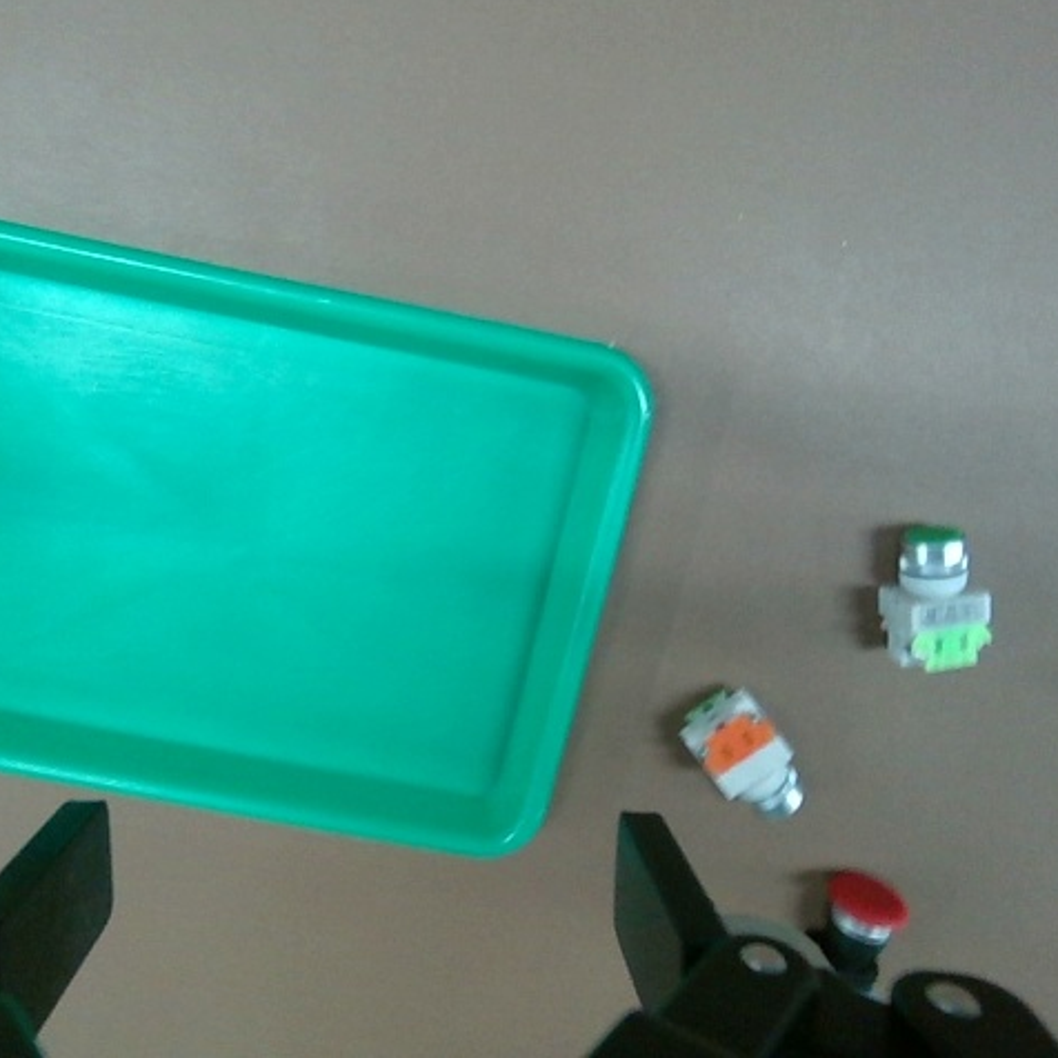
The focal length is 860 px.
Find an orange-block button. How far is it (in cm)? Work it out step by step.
Pixel: (743, 750)
Opposite edges: (703, 701), (790, 811)
Size in the image = √((790 - 703)² + (811 - 701)²) = 140 px
Real size ≈ 6.7 cm
Distance = focal length × real size / size in the image = 860 × 6.7 / 140 = 41.2 cm
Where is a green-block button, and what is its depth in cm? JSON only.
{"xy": [936, 603], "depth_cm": 39.4}
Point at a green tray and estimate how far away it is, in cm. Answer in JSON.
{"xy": [236, 525], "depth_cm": 40.7}
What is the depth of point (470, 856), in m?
0.457
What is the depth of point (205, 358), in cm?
38.7
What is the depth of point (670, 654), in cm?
42.8
